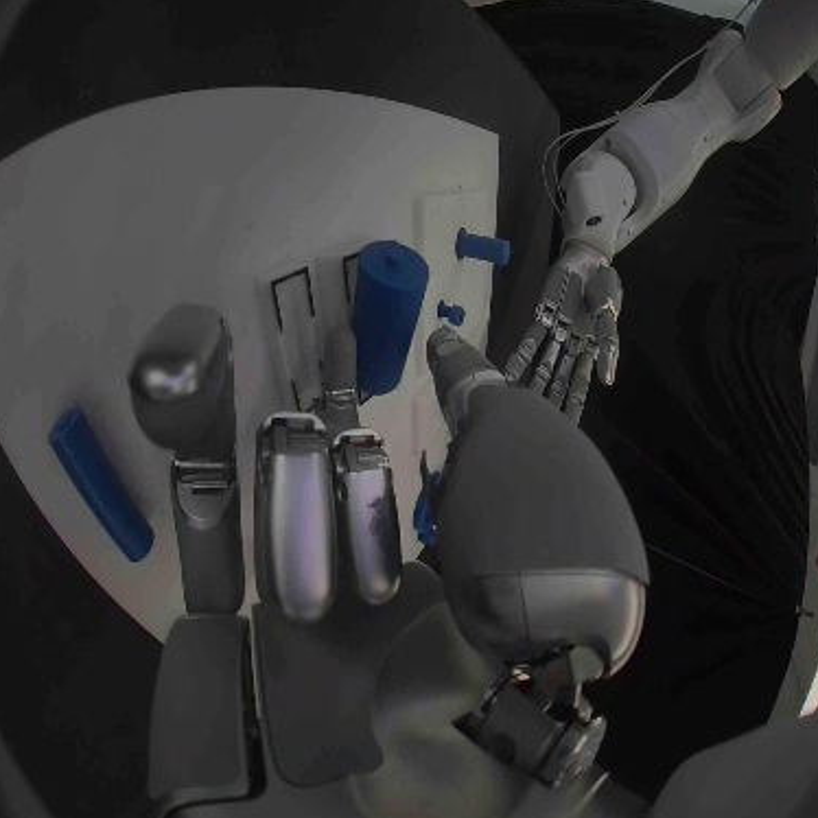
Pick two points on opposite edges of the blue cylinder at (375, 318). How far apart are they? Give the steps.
Actual size ≈ 3.1 cm
Opposite edges: (352, 316), (417, 323)
Apparent size = sqrt((417 - 352)^2 + (323 - 316)^2) = 65 px
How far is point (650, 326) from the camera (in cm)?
63.0
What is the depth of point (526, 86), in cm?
29.8
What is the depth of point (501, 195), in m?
0.304
